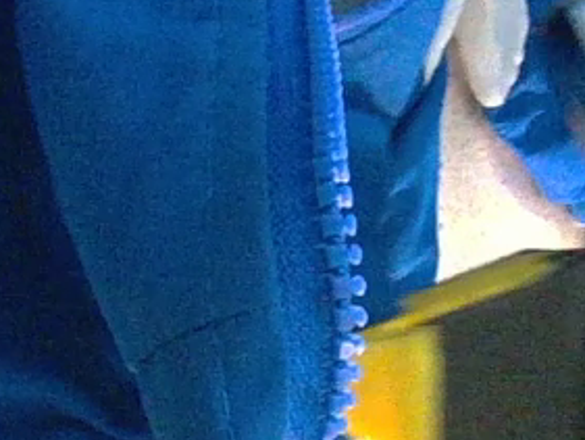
lens-to-spot at pixel <525, 117> distance: 433 millimetres
nearer of the spot at pixel <48, 261> and the spot at pixel <246, 17>: The spot at pixel <246, 17>
depth to the spot at pixel <63, 278>: 184 millimetres
estimated depth of the spot at pixel <390, 436>: 182 millimetres
the spot at pixel <69, 307> depth from viewpoint: 183 millimetres
